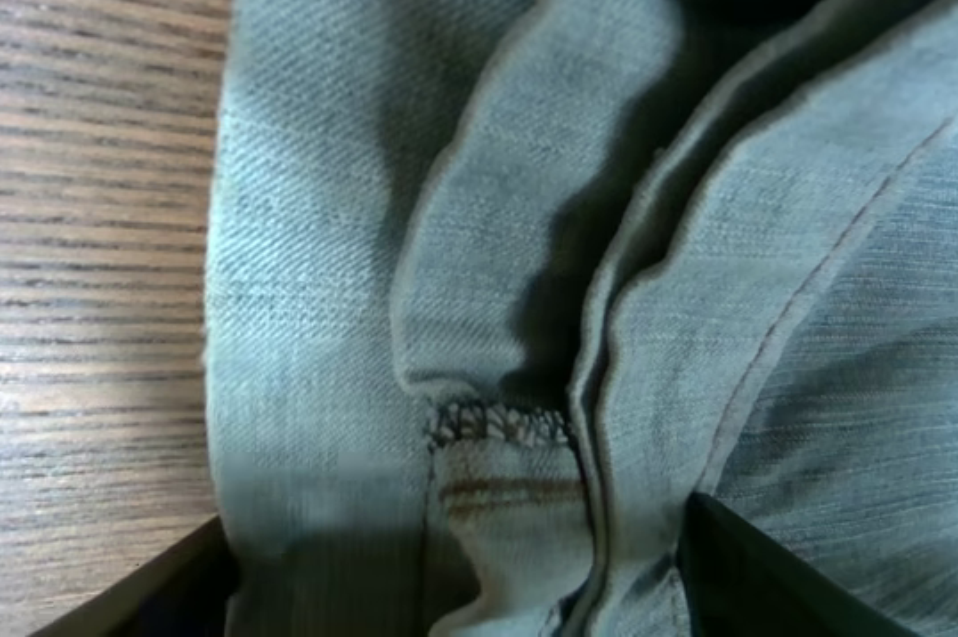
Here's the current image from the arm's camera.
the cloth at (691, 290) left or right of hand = right
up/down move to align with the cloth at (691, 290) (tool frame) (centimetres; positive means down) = -3.8
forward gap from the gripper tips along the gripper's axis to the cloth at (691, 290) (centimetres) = 0.9
